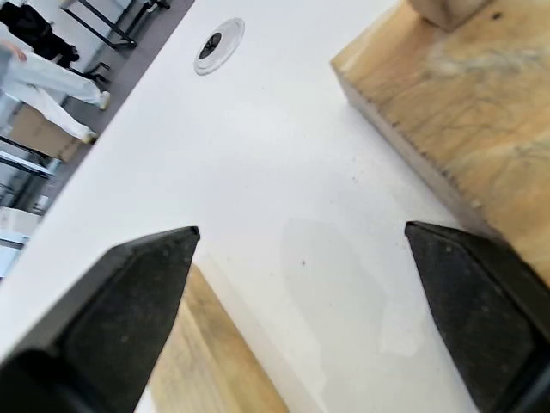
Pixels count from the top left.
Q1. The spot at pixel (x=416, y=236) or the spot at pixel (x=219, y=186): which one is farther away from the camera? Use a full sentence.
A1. Of the spot at pixel (x=416, y=236) and the spot at pixel (x=219, y=186), the more distant from the viewpoint is the spot at pixel (x=219, y=186).

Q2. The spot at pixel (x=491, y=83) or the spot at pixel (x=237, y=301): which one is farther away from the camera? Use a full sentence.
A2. Of the spot at pixel (x=491, y=83) and the spot at pixel (x=237, y=301), the more distant from the viewpoint is the spot at pixel (x=237, y=301).

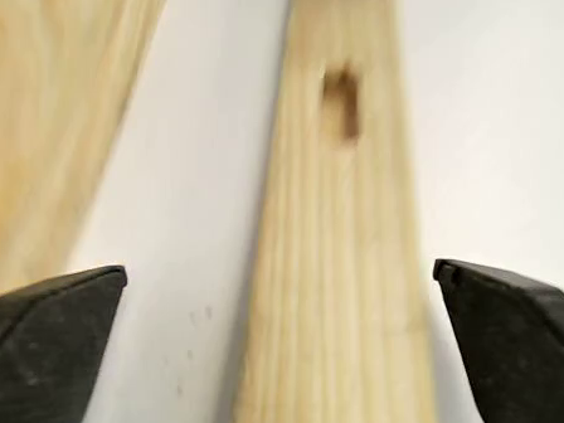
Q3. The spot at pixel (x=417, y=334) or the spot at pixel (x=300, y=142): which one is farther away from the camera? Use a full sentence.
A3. Of the spot at pixel (x=417, y=334) and the spot at pixel (x=300, y=142), the more distant from the viewpoint is the spot at pixel (x=300, y=142).

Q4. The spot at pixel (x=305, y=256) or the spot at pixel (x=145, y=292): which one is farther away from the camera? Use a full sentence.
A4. Of the spot at pixel (x=305, y=256) and the spot at pixel (x=145, y=292), the more distant from the viewpoint is the spot at pixel (x=145, y=292).

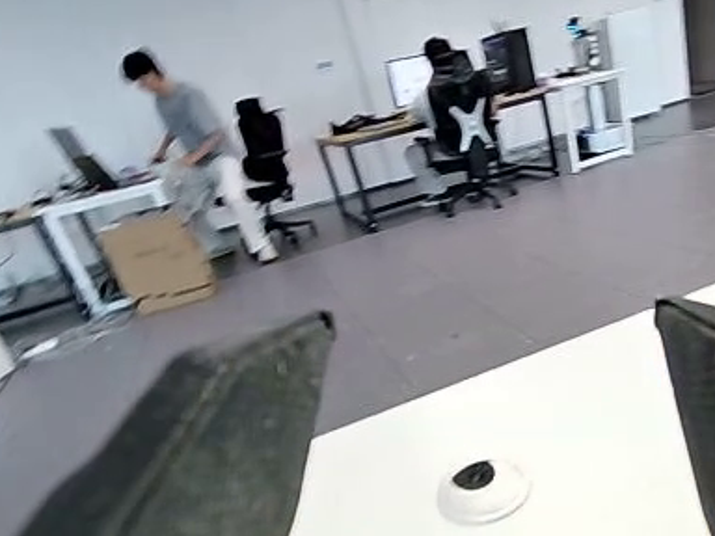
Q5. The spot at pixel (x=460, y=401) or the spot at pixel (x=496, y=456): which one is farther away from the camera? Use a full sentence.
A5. Of the spot at pixel (x=460, y=401) and the spot at pixel (x=496, y=456), the more distant from the viewpoint is the spot at pixel (x=460, y=401).

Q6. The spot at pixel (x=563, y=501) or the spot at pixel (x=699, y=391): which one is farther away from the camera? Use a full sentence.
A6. Of the spot at pixel (x=563, y=501) and the spot at pixel (x=699, y=391), the more distant from the viewpoint is the spot at pixel (x=563, y=501).

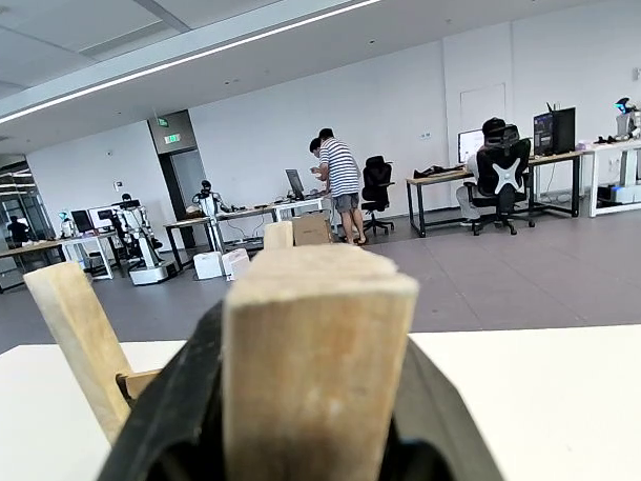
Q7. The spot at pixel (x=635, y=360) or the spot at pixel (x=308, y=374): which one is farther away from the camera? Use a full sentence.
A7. Of the spot at pixel (x=635, y=360) and the spot at pixel (x=308, y=374), the more distant from the viewpoint is the spot at pixel (x=635, y=360).

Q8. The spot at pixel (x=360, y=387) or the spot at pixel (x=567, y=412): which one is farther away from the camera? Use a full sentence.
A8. Of the spot at pixel (x=360, y=387) and the spot at pixel (x=567, y=412), the more distant from the viewpoint is the spot at pixel (x=567, y=412).

